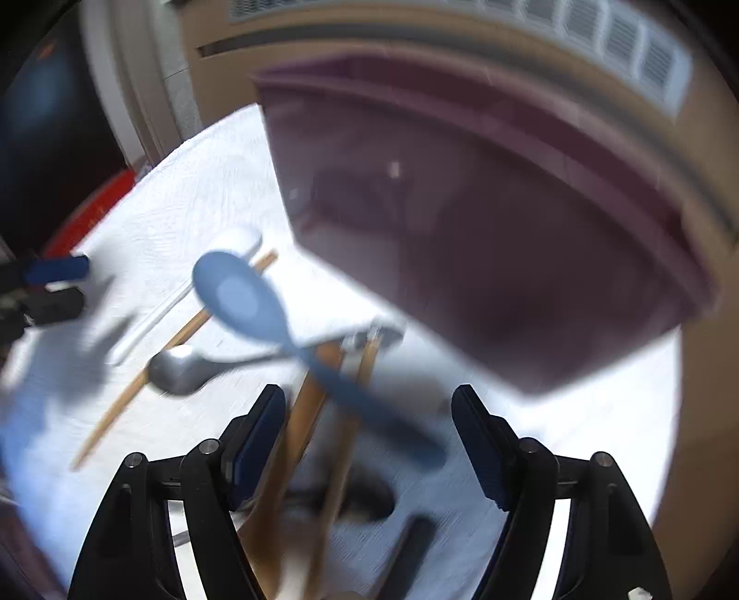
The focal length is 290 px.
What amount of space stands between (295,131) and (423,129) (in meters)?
0.06

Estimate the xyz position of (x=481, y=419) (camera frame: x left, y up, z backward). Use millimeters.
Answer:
(-38, -36, -86)

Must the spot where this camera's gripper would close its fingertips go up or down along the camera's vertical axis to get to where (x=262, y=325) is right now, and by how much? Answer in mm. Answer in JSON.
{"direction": "up", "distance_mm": 30}

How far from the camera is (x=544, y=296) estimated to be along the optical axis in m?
0.07

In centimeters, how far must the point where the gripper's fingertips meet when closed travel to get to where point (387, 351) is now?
2.2

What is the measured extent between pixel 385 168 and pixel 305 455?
0.390 feet

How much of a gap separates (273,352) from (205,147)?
27.2 cm

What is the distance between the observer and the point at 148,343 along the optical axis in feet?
0.45

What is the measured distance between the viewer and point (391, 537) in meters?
0.10

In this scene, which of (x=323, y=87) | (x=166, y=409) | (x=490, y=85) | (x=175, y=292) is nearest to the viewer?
(x=323, y=87)

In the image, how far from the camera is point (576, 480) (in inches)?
2.22

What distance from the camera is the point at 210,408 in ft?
0.40

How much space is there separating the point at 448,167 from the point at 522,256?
3.2cm

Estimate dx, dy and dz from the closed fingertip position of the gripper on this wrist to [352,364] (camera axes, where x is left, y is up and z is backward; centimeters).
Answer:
(0.9, 1.2, -0.8)

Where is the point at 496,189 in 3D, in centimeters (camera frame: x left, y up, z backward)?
(-3.2, 3.1, -6.1)

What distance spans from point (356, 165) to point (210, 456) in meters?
0.10

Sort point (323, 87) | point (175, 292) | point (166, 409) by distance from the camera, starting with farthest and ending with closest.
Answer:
point (175, 292) → point (166, 409) → point (323, 87)

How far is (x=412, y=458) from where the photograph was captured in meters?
0.12

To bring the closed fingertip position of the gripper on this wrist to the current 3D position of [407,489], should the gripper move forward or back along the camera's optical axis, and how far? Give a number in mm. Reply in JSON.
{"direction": "back", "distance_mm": 22}

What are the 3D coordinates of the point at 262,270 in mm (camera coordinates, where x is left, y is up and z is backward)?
(64, 26, -163)

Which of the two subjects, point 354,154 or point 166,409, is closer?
point 354,154

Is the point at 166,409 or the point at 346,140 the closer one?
the point at 346,140

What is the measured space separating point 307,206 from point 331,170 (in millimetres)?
34

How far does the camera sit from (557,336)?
81 millimetres

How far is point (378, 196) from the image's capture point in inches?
3.61

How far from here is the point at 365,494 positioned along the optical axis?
0.11 meters
